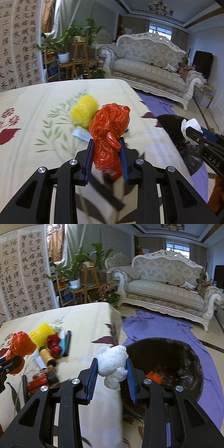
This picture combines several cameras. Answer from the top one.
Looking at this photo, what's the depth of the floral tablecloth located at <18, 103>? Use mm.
256 mm
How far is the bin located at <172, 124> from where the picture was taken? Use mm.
417 mm
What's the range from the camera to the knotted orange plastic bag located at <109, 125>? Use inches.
4.6 in
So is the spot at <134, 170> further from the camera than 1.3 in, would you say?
yep
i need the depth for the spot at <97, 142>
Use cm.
10.8 cm
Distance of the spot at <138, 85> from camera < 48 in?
nope
